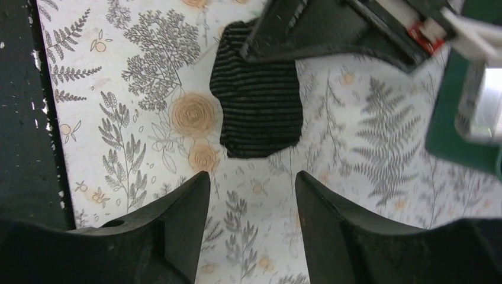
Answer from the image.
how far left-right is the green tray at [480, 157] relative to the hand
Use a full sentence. The arm's lateral step to align the jaws with the green tray at [480, 157] is 22.4 centimetres right.
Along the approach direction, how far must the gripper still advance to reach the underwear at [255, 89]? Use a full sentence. To be level with the underwear at [255, 89], the gripper must still advance 8.0 centimetres.
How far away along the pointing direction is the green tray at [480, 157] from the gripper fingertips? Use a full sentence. Looking down the gripper's axis, the fingertips are behind the green tray at [480, 157] by 6.9 centimetres.
